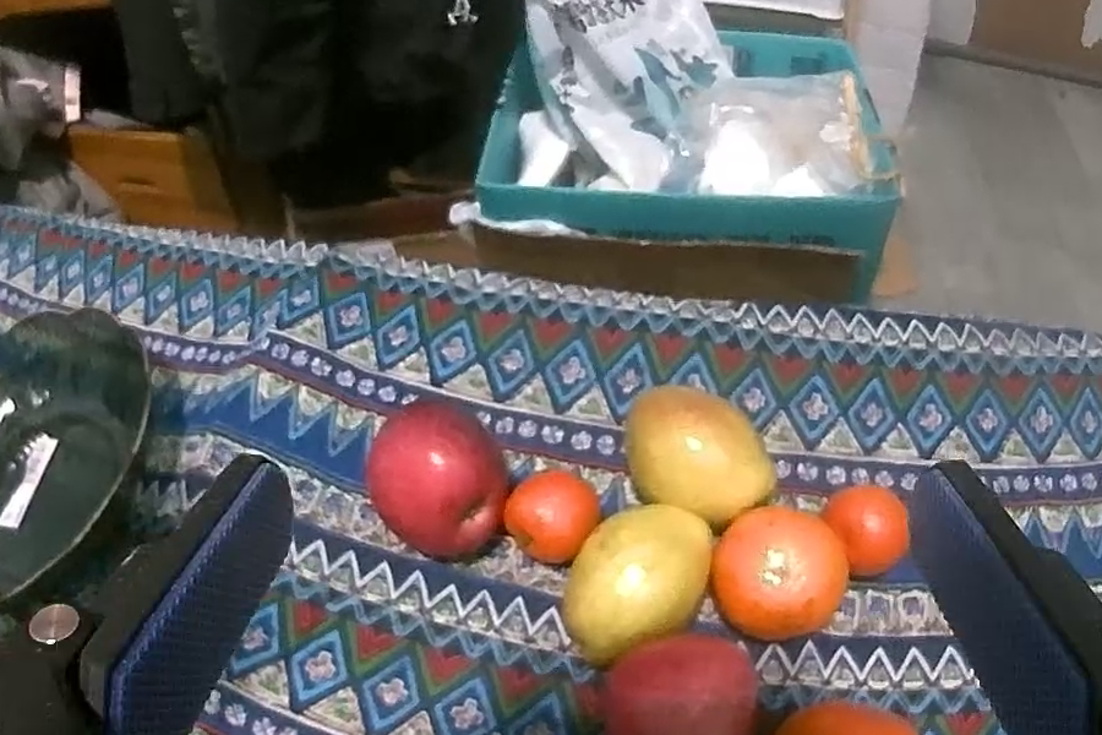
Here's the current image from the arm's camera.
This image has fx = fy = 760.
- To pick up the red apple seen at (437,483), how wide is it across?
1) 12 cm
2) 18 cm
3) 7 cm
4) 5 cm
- 3) 7 cm
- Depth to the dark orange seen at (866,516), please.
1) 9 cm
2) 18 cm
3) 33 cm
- 3) 33 cm
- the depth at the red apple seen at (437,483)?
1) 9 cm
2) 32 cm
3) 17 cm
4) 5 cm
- 2) 32 cm
